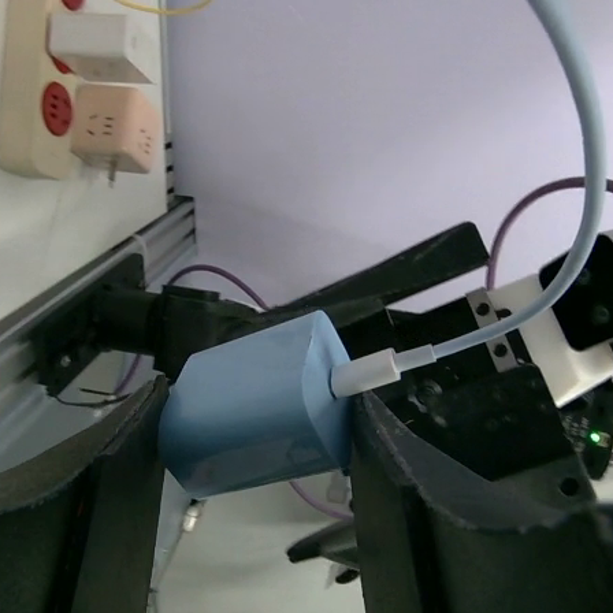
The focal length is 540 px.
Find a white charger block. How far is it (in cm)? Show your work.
Location: (104, 47)
Edges: (49, 46), (156, 49)
Apparent size = sqrt((156 - 49)**2 + (49 - 46)**2) = 107 px
Real size ~ 7.3 cm
Distance = focal length * real size / apparent size = 540 * 7.3 / 107 = 36.8 cm
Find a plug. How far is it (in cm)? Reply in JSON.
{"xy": [116, 123], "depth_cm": 44.2}
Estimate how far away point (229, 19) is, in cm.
64.9
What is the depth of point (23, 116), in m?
0.36
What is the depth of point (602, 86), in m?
0.60
